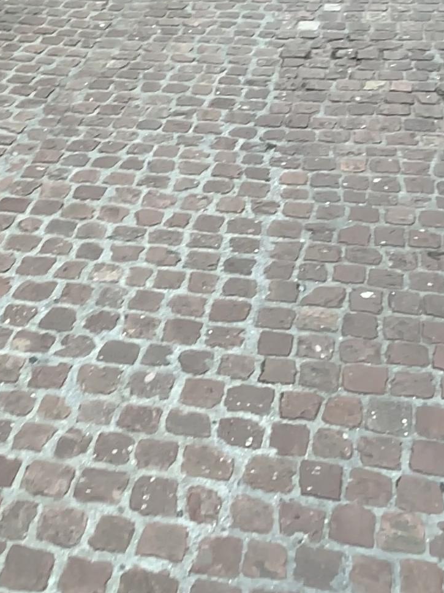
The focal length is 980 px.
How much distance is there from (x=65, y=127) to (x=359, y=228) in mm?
1185

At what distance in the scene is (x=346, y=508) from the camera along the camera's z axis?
2006 mm

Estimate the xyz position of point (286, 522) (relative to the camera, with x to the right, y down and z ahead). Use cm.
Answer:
(12, 44, 198)

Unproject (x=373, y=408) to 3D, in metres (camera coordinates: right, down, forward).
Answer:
(0.34, 0.24, 2.24)

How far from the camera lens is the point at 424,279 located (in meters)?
2.64

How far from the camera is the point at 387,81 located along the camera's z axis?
3.68 metres

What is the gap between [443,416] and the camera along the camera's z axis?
2212 millimetres

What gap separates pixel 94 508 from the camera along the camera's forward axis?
6.56 feet

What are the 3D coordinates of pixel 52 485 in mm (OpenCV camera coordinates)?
(-351, 388, 2050)

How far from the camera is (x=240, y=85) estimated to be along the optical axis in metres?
3.68

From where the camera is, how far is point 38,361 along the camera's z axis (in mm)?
2378

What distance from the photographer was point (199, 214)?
2922 millimetres

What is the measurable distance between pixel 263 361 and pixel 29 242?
0.85m

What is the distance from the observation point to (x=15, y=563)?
189 cm
